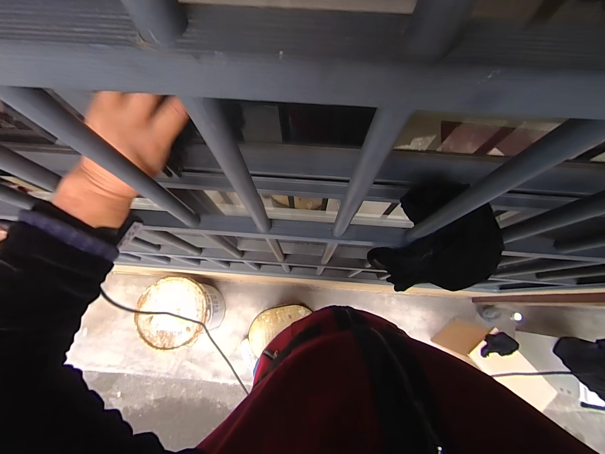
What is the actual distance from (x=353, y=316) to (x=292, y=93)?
49.4 centimetres

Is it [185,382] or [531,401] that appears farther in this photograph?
[185,382]

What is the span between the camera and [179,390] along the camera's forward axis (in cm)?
152.8

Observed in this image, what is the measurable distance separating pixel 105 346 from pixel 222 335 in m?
0.67

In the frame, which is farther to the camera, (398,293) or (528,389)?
(398,293)

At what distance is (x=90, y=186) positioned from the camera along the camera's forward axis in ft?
0.88

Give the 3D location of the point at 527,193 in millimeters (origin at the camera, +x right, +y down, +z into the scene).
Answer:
(366, -54, 441)

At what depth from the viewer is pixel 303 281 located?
1.51 meters

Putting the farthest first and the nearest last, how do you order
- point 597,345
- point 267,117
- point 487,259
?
point 597,345, point 267,117, point 487,259

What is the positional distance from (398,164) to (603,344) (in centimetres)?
130.1

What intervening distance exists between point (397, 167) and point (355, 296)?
1.18 meters

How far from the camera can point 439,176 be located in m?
0.37

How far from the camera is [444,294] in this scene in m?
1.44

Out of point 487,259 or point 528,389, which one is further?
point 528,389

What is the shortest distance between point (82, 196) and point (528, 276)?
0.88 m

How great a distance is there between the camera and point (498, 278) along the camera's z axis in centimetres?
65.1

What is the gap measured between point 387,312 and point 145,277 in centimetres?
139.7

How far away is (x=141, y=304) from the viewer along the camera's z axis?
1.18 meters

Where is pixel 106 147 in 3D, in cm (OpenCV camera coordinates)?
(-15.7, -6.4, 21.6)

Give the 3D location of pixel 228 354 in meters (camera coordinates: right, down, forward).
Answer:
(-0.403, 0.695, 1.470)

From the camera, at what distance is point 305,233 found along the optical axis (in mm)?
397

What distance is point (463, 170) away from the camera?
340 mm

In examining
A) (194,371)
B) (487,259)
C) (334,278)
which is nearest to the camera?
(487,259)
